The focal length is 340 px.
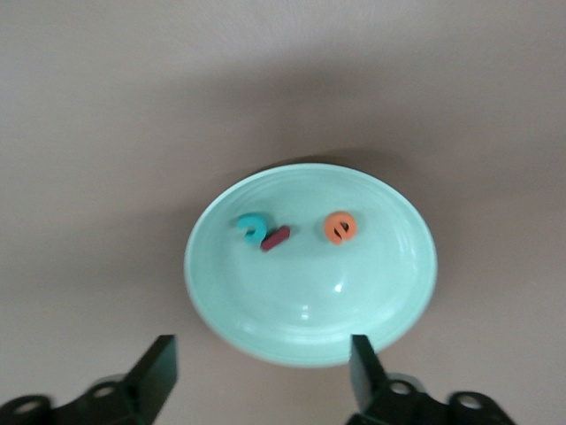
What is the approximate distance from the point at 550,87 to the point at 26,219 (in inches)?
16.09

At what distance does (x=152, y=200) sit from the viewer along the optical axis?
27.5cm

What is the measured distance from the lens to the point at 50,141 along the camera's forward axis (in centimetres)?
25.4

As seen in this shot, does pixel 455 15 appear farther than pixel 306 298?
No

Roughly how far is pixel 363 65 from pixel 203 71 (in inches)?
4.16

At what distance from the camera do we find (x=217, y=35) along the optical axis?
0.22 metres

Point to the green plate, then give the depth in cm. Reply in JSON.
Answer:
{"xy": [389, 300], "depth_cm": 29.9}

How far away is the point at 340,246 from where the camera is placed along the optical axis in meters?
0.28

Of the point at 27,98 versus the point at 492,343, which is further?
the point at 492,343

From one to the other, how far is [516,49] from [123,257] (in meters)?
0.34

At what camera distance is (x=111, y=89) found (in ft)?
0.77

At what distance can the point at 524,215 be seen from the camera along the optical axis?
0.885ft

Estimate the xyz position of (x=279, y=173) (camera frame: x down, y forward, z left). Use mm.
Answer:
(-30, 239, 5)

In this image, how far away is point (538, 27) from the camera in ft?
0.69

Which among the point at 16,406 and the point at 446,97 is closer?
the point at 16,406

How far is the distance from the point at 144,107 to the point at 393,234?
20.9 centimetres

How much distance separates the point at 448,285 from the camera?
305mm

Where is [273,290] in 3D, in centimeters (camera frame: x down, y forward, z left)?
(6.7, 30.8, 1.1)
